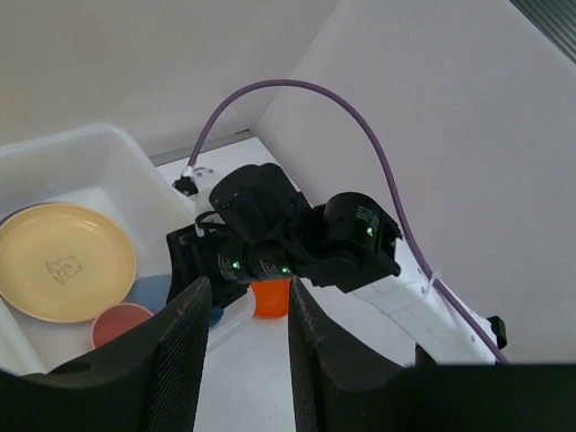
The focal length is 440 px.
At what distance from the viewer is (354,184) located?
0.990 meters

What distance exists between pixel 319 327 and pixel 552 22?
242.6 cm

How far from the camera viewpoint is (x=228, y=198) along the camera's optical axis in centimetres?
39.0

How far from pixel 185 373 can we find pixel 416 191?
0.858 meters

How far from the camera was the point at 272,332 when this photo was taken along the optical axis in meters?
0.791

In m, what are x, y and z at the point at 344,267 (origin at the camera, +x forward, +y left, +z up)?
(0.382, -0.048, -0.045)

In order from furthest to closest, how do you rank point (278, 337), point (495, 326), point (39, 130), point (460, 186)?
point (460, 186), point (278, 337), point (39, 130), point (495, 326)

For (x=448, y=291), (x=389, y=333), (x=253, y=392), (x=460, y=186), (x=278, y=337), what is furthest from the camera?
(x=389, y=333)

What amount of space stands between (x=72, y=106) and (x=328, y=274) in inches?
18.31

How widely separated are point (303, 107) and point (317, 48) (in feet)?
0.430

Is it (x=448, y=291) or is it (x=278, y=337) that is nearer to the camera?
(x=448, y=291)

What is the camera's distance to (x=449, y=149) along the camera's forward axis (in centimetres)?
83.8

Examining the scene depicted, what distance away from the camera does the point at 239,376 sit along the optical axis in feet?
2.323

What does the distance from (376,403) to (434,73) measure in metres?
0.855

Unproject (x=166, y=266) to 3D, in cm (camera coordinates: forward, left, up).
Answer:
(73.0, 20.5, -8.5)

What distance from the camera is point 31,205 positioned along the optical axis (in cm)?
67.4

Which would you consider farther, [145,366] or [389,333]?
[389,333]

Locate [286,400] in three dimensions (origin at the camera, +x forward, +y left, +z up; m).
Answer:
(0.726, 0.003, -0.310)

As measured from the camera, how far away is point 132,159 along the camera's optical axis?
705 mm

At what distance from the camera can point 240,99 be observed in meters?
0.947

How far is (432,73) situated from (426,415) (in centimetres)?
86.2

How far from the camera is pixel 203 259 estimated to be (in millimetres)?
468

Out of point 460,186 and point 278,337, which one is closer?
point 278,337
